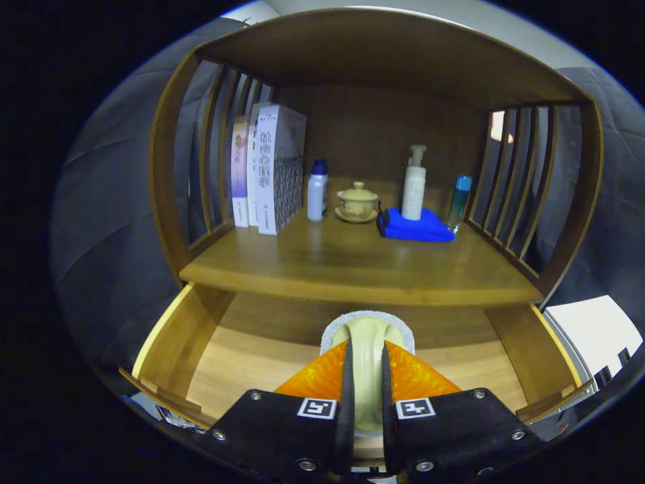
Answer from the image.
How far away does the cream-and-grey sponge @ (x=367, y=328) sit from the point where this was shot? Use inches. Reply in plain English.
It's 5.6 in away.
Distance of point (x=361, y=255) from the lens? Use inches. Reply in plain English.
About 12.4 in.
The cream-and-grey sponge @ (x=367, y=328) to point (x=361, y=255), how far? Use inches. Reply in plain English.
Close to 7.1 in.
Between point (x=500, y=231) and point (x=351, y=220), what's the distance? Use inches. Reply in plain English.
About 12.3 in.
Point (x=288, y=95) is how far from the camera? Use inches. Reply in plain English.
It's about 16.3 in away.
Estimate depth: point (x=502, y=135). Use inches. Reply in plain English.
Somewhere near 11.4 in.
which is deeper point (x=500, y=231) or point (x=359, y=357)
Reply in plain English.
Farther: point (x=500, y=231)
